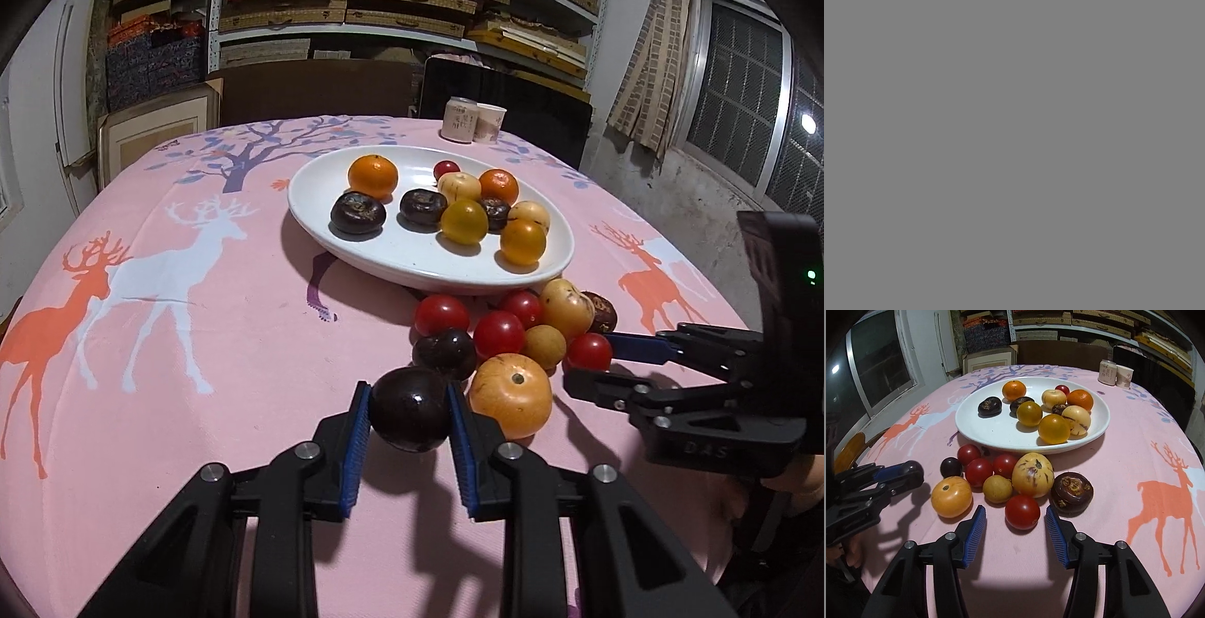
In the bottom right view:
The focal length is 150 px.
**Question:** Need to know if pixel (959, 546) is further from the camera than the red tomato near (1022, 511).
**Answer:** No.

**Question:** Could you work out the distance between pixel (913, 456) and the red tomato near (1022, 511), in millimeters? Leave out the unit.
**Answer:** 220

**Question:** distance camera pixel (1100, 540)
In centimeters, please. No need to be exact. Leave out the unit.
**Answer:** 11

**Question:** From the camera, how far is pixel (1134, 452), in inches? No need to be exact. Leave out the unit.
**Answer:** 7

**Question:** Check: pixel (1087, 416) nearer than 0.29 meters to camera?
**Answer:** Yes.

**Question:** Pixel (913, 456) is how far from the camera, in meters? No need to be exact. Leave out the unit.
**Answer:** 0.21

